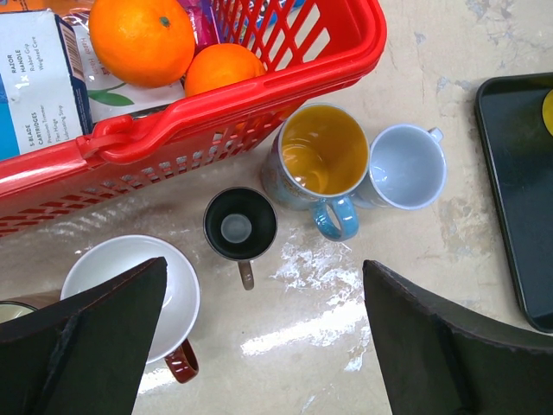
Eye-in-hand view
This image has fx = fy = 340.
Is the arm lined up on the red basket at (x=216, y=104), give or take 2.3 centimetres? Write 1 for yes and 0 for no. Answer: 0
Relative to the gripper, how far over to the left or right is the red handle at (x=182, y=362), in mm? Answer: left: 80 millimetres
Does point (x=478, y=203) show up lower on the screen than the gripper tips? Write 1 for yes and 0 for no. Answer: 0
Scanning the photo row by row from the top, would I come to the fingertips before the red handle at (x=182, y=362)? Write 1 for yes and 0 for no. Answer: 1
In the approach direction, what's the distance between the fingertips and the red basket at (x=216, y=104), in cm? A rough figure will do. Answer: around 6 centimetres
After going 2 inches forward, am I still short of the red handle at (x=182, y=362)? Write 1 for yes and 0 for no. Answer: 0
